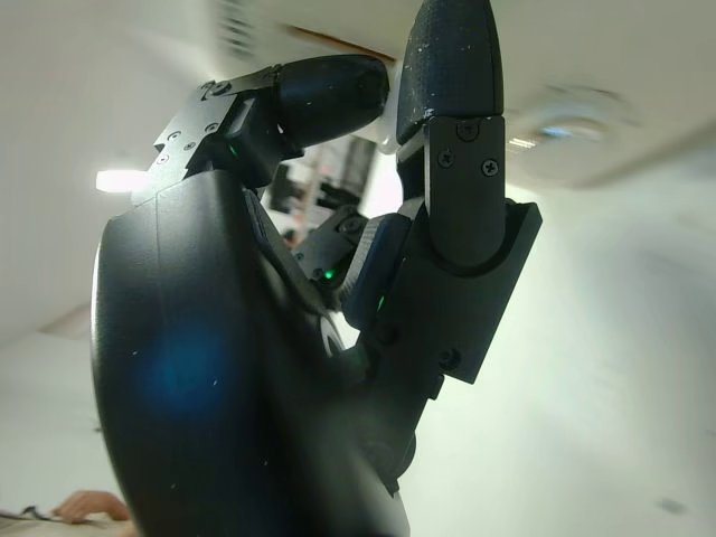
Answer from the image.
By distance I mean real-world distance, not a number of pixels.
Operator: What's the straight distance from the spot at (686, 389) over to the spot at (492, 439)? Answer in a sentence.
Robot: The spot at (686, 389) and the spot at (492, 439) sit about 9.7 cm from each other.
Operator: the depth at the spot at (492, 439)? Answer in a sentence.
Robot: The camera sees the spot at (492, 439) at a depth of 17.6 cm.
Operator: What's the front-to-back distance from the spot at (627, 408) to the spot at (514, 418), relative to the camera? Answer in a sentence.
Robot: The offset in depth of the spot at (514, 418) relative to the spot at (627, 408) is 4.8 cm.
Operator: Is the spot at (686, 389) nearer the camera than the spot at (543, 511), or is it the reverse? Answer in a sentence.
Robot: The nearer to the camera, of the spot at (686, 389) and the spot at (543, 511), is the spot at (686, 389).
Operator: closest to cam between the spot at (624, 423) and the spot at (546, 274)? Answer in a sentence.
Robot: Looking at the spot at (624, 423) and the spot at (546, 274), the camera sits closer to the spot at (624, 423).
